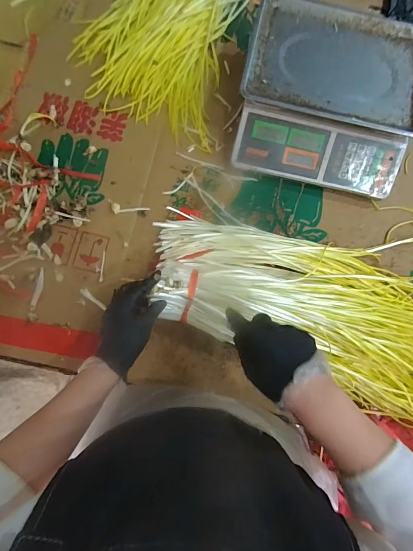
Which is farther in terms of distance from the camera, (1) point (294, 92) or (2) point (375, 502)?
(1) point (294, 92)

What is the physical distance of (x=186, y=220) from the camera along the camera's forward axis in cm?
60.2

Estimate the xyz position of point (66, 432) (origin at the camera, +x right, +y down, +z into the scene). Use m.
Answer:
(-0.161, 0.182, 0.359)

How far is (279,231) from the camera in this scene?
0.61 meters

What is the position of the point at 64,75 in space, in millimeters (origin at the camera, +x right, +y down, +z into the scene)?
(-293, -416, 639)

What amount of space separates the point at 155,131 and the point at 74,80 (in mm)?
197

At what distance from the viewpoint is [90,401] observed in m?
0.39

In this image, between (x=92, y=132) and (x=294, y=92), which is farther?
(x=92, y=132)

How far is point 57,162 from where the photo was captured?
59.3 cm

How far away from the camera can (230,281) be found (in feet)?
1.70

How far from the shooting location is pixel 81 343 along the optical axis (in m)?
0.55

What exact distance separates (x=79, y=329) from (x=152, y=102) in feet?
1.57

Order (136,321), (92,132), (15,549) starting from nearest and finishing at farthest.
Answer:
(15,549), (136,321), (92,132)

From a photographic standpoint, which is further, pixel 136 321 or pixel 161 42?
pixel 161 42

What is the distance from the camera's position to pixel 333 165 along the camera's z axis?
60.0 cm

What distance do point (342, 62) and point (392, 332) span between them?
1.703 ft

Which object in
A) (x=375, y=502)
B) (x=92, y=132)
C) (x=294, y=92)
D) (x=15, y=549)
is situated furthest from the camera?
(x=92, y=132)

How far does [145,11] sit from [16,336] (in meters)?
0.70

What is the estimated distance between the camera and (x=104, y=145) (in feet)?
2.04

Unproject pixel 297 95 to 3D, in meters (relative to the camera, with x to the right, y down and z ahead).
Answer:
(0.170, -0.333, 0.554)

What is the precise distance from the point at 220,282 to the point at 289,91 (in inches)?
14.90

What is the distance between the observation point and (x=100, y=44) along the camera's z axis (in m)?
0.65

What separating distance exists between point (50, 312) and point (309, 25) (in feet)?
2.40
